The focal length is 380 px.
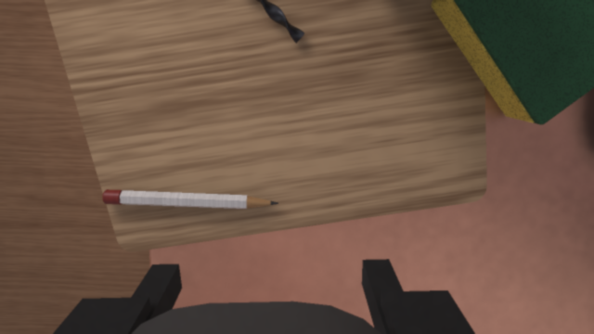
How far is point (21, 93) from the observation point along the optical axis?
36.63 inches

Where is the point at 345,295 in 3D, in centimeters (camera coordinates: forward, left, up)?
(31.5, -4.0, -10.7)

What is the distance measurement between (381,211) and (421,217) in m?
0.032

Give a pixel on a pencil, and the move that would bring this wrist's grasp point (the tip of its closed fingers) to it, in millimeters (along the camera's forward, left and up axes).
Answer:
(183,199), offset (141, 74, 14)

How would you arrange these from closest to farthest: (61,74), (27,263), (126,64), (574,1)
(574,1)
(126,64)
(61,74)
(27,263)

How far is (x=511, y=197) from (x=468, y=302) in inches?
3.81

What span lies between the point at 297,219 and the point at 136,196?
0.395ft

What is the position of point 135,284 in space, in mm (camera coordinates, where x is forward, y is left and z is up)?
(1073, 458, -332)

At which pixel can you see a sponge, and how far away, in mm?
(526, 51), 226 mm

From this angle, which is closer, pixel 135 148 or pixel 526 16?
pixel 526 16

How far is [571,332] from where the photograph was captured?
32.8 centimetres

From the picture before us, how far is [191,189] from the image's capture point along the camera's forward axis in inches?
11.33

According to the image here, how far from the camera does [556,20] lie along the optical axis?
0.222 metres

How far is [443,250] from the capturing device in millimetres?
305

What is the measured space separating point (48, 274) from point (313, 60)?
1127mm

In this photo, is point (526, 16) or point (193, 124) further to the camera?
point (193, 124)

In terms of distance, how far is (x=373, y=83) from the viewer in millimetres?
269

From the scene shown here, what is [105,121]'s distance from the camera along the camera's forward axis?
0.273 metres

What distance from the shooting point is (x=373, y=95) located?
272mm
